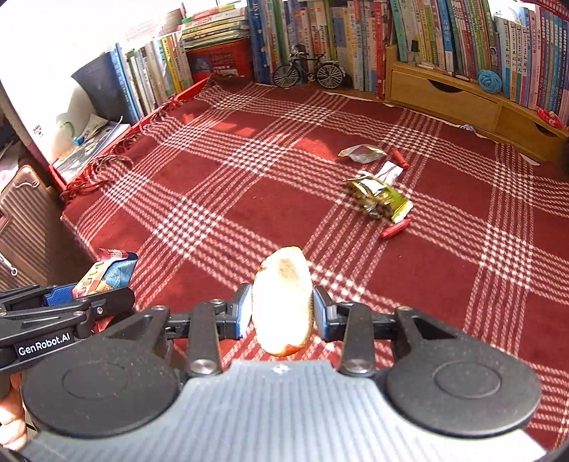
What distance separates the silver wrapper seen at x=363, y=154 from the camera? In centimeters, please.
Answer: 37.1 cm.
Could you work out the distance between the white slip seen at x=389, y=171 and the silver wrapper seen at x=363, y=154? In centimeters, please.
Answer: 5.4 cm.
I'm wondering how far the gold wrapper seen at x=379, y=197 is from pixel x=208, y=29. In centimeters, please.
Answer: 67.0 cm.
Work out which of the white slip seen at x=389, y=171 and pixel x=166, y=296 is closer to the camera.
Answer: Pixel x=166, y=296.
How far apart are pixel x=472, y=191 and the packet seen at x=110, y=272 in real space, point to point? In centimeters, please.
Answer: 45.0 cm.
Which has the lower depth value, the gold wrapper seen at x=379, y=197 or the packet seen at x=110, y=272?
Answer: The packet.
